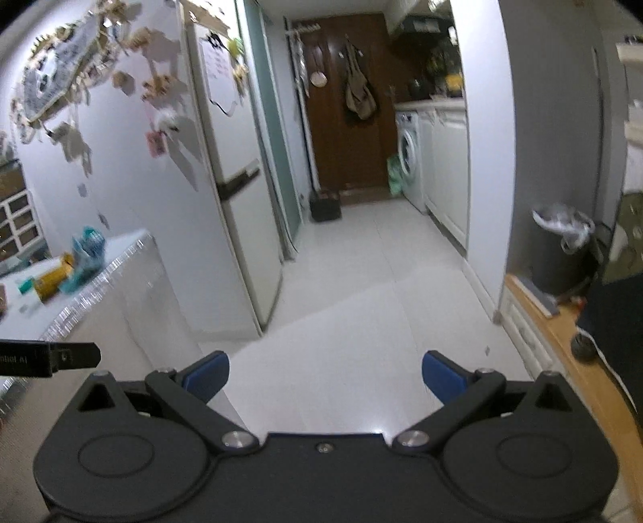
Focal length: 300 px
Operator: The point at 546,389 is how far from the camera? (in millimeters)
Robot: around 70 mm
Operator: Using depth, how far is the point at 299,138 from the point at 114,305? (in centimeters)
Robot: around 257.8 cm
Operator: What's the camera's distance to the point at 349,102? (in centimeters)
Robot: around 257.1 cm
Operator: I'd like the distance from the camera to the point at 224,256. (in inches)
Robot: around 44.6 in
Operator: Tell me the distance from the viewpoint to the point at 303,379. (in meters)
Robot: around 1.104 m
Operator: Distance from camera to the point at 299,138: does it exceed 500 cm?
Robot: no
